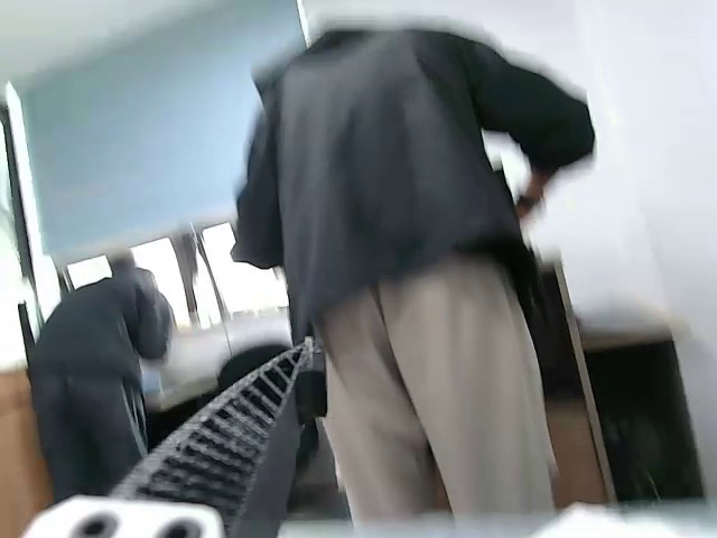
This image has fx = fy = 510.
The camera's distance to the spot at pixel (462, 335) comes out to 42.9 cm.
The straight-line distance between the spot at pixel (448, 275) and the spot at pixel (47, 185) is 146.9 cm.
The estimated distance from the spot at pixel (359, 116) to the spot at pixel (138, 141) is 116.0 cm.
